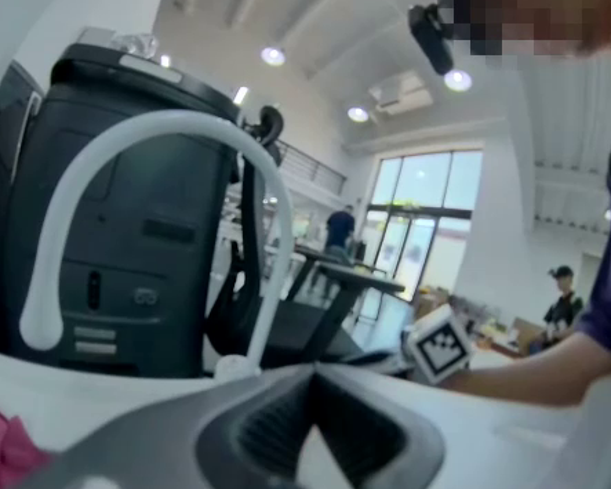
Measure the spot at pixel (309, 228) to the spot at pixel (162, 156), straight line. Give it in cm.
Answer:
667 cm
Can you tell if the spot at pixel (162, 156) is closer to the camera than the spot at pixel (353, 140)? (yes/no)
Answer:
yes
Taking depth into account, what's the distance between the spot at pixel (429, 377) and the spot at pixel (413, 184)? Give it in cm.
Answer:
629 cm
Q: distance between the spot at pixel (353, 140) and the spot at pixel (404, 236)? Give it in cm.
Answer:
378 cm
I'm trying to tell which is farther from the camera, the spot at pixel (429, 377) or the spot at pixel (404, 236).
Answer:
the spot at pixel (404, 236)
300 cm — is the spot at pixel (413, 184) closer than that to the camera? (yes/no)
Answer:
no
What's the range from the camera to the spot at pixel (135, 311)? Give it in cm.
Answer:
38 cm
